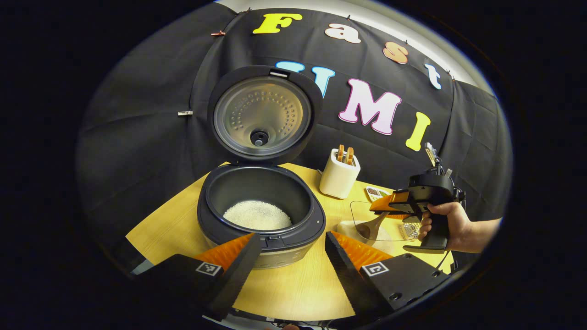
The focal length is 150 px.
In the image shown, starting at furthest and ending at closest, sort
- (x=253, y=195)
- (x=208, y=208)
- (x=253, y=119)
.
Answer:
(x=253, y=195) > (x=253, y=119) > (x=208, y=208)

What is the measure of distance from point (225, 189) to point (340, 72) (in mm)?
834

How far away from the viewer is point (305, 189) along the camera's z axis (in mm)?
308

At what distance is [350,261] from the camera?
0.080 m

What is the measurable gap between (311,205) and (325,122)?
0.610 meters

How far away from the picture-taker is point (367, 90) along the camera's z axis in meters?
0.631

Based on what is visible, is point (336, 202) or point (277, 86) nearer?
point (277, 86)

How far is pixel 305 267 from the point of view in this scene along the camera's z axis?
25.7 centimetres

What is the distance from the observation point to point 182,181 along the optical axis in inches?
29.77

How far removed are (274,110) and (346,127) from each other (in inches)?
22.38

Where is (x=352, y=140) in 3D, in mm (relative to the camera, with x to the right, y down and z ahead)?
(326, -171, 748)

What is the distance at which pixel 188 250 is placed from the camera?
20.7 cm

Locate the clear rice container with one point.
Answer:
(390, 220)

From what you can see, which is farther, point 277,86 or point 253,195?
point 253,195

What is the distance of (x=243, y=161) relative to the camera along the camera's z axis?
335mm

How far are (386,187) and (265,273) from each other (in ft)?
2.929

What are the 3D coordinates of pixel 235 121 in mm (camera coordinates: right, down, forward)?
(-120, -111, 273)

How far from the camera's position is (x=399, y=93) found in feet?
1.944
